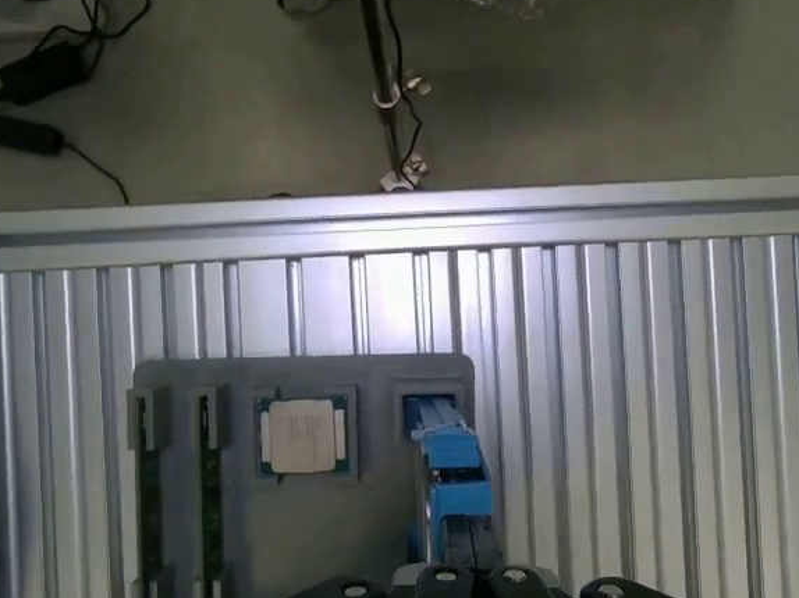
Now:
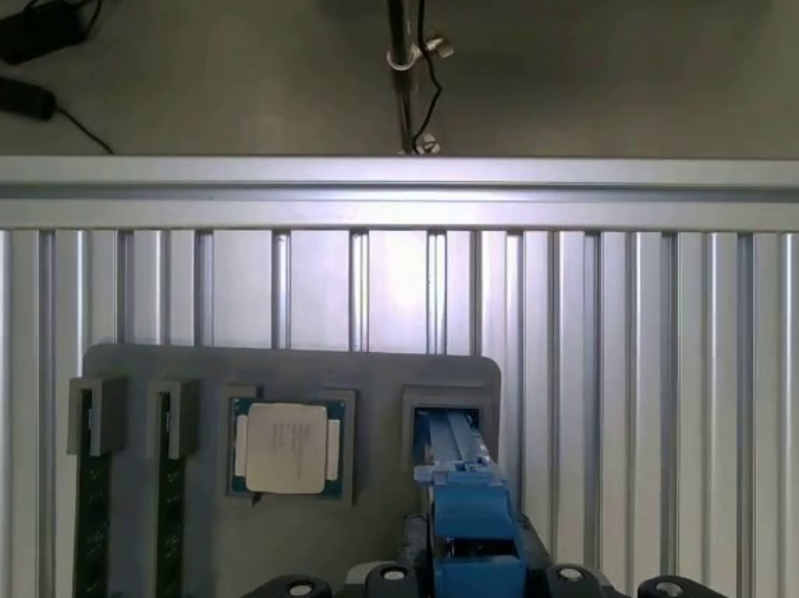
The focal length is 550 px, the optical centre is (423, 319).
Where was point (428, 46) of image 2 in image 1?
[408, 85]
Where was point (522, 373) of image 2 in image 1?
[496, 366]
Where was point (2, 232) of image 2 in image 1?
[65, 272]
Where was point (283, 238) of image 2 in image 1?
[295, 264]
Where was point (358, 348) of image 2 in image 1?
[361, 351]
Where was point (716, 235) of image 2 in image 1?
[650, 244]
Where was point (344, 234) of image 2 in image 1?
[344, 258]
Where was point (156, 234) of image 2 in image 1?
[191, 266]
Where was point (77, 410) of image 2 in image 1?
[134, 414]
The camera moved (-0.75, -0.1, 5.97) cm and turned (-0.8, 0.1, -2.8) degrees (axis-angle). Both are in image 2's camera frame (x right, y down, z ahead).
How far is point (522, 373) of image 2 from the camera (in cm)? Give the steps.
Same point in image 1: (496, 366)
Lens distortion: small
Corrected for the turn = (496, 366) rotated by (0.8, -0.1, 2.8) degrees = (493, 362)
Disparity in x = 493 - 522 = -29 px
Pixels from centre = 493 - 423 = 70 px
Depth = (focal length * move right - pixels from centre * move ahead) / disparity = (550 * (-0.75) - 70 * 5.97) / (-29) = (-412.5 - 417.9) / (-29) = -830.4 / (-29) = 28.6 cm
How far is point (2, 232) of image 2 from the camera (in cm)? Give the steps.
Same point in image 1: (65, 272)
Lens distortion: small
Corrected for the turn = (65, 272) rotated by (0.8, -0.1, 2.8) degrees = (66, 247)
Disparity in x = 66 - 2 = 64 px
Pixels from centre = 66 - 423 = -357 px
Depth = (focal length * move right - pixels from centre * move ahead) / disparity = (550 * (-0.75) - (-357) * 5.97) / 64 = (-412.5 - (-2131.29)) / 64 = 1718.79 / 64 = 26.9 cm
